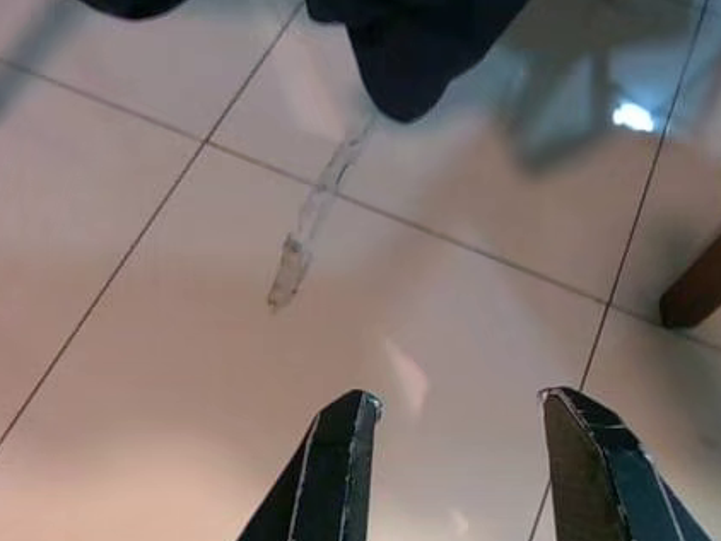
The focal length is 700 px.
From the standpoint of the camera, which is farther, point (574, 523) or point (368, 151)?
point (368, 151)

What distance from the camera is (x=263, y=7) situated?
1.011 meters

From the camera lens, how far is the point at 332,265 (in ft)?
2.731

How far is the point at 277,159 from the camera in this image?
90.0cm

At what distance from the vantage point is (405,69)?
0.373m

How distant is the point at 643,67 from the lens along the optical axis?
3.173 feet

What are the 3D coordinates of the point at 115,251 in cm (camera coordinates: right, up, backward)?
(-28.5, 2.0, -84.7)

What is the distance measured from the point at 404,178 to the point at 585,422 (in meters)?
0.804

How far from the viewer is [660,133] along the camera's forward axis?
91.2 cm

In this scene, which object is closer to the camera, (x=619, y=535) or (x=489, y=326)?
(x=619, y=535)

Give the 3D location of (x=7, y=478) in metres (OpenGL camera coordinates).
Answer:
(-0.358, -0.213, -0.729)

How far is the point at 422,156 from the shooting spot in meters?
0.898

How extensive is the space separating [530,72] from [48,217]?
643 millimetres

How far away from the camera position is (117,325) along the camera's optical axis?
805 mm

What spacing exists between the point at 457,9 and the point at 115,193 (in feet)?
2.133

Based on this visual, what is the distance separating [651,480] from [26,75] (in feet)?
3.387

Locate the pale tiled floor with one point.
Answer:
(125, 425)
